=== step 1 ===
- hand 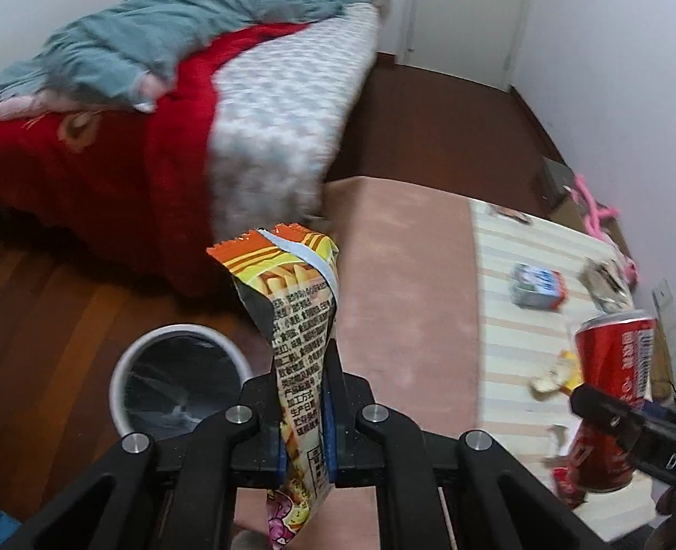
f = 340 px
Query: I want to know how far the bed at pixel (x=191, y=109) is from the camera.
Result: From the viewpoint of this photo, the bed at pixel (x=191, y=109) is 537 millimetres away.
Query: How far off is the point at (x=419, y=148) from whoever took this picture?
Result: Seen from the camera, the point at (x=419, y=148) lies at a depth of 1457 millimetres.
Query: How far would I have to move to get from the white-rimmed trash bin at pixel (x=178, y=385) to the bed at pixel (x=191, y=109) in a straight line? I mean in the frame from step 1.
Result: The segment joining the white-rimmed trash bin at pixel (x=178, y=385) and the bed at pixel (x=191, y=109) has a length of 574 millimetres.
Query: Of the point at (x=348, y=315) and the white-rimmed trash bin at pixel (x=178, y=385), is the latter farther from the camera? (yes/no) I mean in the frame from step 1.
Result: yes
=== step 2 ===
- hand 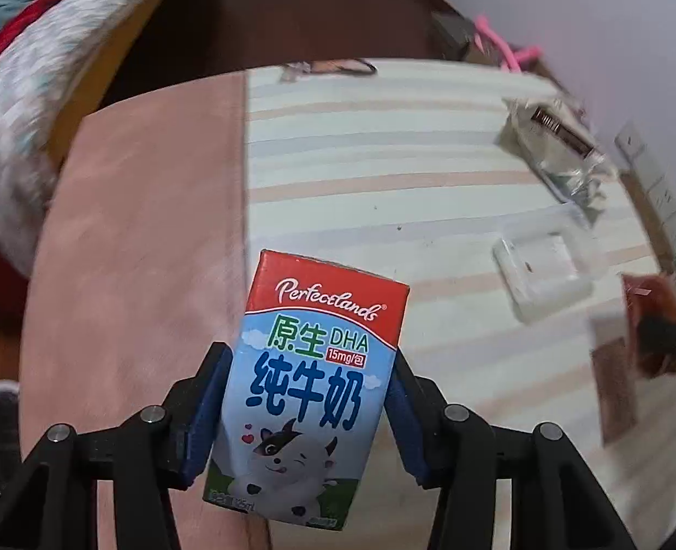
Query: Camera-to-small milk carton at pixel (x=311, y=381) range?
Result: The distance from the camera to the small milk carton at pixel (x=311, y=381) comes out to 95 millimetres.
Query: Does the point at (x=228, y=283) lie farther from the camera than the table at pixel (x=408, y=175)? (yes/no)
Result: no
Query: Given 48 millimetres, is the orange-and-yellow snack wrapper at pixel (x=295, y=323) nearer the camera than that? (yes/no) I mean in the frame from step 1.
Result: no
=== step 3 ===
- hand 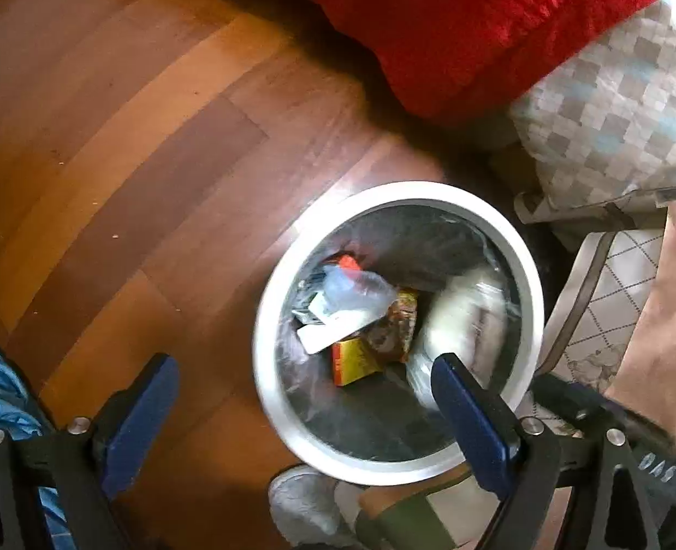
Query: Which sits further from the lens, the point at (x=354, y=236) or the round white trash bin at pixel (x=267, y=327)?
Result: Seen from the camera, of the round white trash bin at pixel (x=267, y=327) and the point at (x=354, y=236) the further one is the point at (x=354, y=236).
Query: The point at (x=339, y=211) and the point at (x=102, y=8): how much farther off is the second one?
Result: The additional distance from the camera to the point at (x=102, y=8), beyond the point at (x=339, y=211), is 187 millimetres.
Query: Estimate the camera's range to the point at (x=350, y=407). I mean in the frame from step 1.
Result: The point at (x=350, y=407) is at a depth of 80 millimetres.
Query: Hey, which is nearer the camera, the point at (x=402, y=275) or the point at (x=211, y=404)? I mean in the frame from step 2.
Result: In the depth comparison of the point at (x=402, y=275) and the point at (x=211, y=404), the closer one is the point at (x=211, y=404).
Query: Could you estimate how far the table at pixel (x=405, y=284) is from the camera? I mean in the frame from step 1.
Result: Seen from the camera, the table at pixel (x=405, y=284) lies at a depth of 443 millimetres.
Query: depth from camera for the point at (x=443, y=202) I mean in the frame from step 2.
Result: The depth of the point at (x=443, y=202) is 238 millimetres.
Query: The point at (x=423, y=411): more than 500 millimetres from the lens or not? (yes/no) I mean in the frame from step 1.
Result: no
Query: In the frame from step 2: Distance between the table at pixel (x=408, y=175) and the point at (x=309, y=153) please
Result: The straight-line distance between the table at pixel (x=408, y=175) and the point at (x=309, y=153) is 80 millimetres.
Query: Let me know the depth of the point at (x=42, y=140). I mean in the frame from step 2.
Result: The point at (x=42, y=140) lies at roughly 280 millimetres from the camera.
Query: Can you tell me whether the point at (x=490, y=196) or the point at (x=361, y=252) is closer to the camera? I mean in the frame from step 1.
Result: Comparing how far the point at (x=490, y=196) and the point at (x=361, y=252) are from the camera, the nearer is the point at (x=361, y=252).
